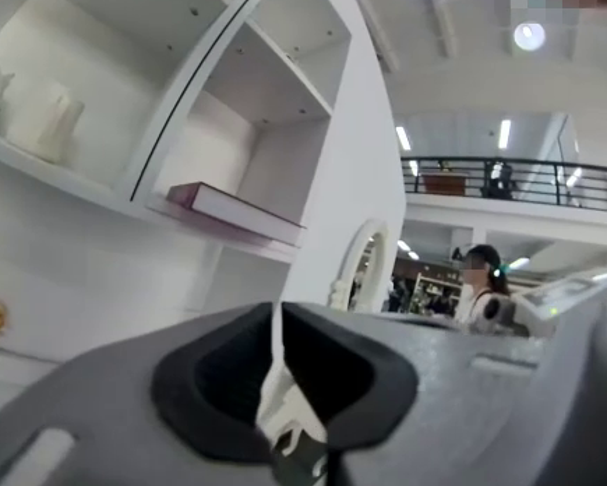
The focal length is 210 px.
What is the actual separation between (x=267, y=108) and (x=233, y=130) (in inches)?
4.55

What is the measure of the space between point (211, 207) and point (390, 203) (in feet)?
5.462

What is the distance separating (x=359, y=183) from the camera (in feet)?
3.625

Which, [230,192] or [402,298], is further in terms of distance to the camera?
[402,298]

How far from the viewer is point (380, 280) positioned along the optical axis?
61.00 inches

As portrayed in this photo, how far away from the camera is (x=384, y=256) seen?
1.463 meters

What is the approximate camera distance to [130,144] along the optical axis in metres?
0.292

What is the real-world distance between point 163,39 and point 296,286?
0.853m

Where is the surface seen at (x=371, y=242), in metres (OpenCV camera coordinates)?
(0.465, 0.002, 1.445)

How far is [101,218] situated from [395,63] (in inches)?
203.52

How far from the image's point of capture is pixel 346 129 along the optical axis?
0.903m

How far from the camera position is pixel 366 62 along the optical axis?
0.992 metres

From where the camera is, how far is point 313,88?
13.04 inches

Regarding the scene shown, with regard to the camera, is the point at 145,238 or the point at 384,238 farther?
the point at 384,238

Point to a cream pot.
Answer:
[43,122]

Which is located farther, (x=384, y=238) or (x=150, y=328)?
(x=384, y=238)

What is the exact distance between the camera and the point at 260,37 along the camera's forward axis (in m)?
0.219

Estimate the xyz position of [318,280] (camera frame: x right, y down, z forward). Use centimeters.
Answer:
(6.9, 16.4, 95.4)
